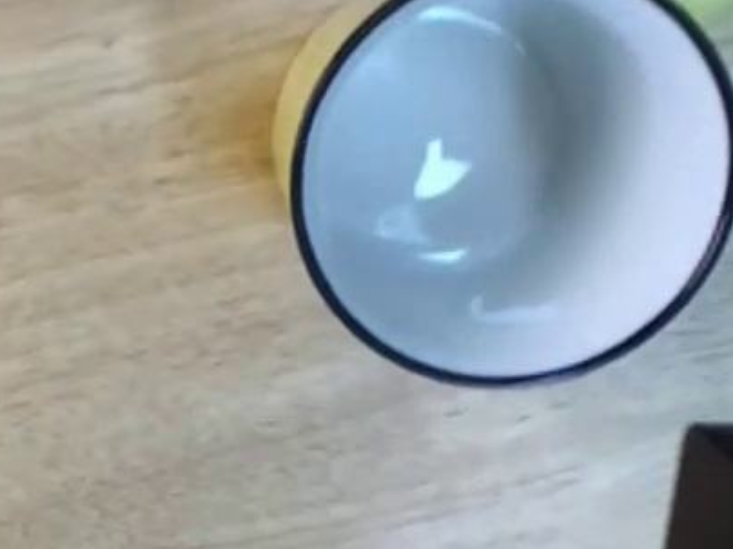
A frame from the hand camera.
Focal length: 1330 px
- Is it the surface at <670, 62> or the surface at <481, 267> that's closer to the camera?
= surface at <670, 62>
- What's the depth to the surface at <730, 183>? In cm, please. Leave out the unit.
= 30.9
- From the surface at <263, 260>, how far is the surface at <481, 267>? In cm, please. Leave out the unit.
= 6.0
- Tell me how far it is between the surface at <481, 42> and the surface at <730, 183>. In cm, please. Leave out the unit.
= 9.0
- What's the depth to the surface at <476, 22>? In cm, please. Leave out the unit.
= 37.0
